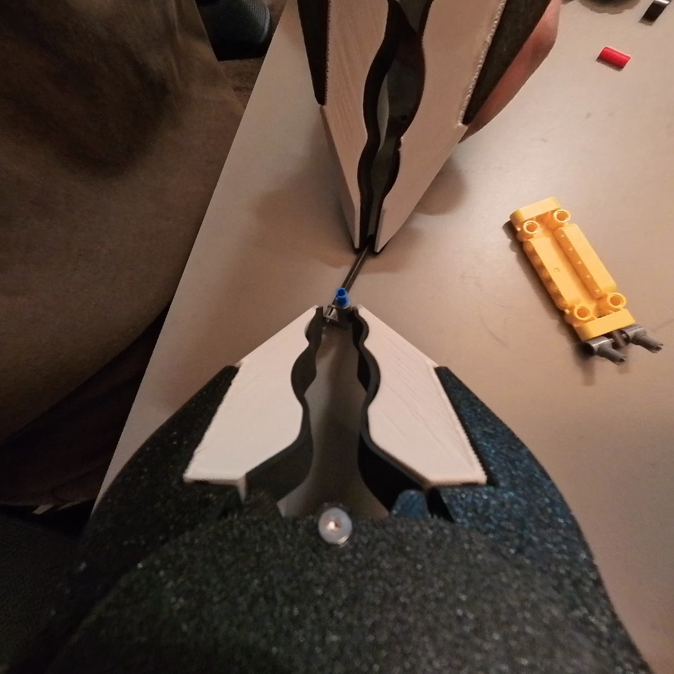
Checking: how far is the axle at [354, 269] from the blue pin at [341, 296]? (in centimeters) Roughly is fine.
4 centimeters
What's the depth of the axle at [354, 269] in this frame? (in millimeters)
158 millimeters
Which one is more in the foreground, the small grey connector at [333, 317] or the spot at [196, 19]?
The small grey connector at [333, 317]
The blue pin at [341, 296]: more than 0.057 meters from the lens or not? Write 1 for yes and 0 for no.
1
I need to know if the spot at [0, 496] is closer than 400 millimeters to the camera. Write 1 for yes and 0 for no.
1
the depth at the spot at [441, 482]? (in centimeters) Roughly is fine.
6 centimeters
